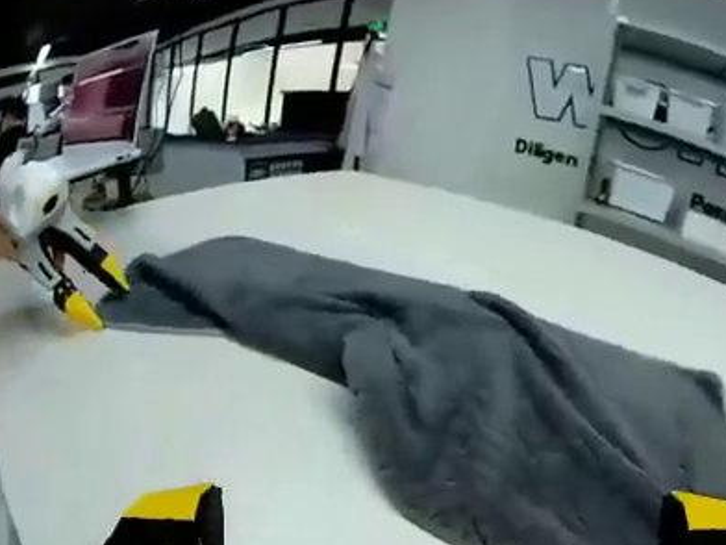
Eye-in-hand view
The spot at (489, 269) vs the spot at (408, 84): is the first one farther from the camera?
No

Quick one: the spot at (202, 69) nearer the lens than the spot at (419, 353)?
No

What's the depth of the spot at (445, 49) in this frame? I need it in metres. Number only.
2.58

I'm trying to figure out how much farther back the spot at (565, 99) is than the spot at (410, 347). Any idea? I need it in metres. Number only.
1.91

